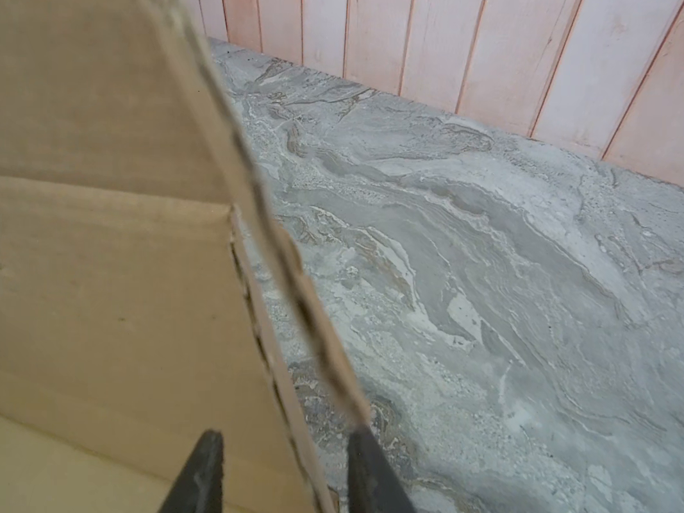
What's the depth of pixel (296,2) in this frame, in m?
Its depth is about 0.500 m.

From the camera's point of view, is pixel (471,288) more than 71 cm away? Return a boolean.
False

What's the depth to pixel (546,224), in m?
Roughly 0.389 m.

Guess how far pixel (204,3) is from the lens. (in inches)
That's 22.7 in.

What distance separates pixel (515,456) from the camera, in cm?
About 28.4 cm.

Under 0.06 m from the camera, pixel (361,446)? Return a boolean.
False

